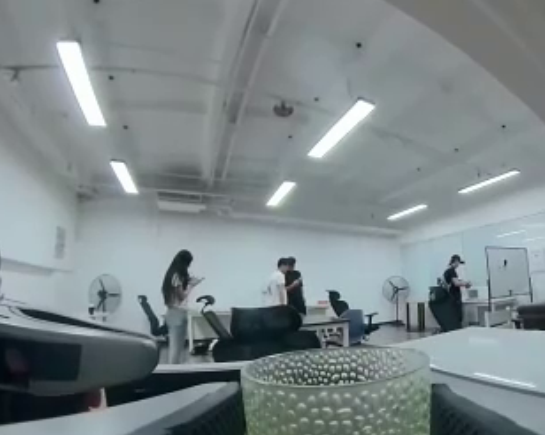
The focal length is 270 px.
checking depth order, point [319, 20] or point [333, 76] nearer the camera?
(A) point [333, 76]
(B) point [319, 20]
(B)
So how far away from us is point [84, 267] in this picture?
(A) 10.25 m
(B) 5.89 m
(B)
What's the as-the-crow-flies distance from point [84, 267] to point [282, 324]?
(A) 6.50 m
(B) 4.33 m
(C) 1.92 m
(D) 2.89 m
(A)
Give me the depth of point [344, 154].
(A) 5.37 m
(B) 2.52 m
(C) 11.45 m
(A)
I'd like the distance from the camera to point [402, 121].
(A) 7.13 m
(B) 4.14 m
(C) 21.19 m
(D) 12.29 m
(B)
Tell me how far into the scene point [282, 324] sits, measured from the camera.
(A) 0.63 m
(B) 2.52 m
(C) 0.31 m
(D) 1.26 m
(D)
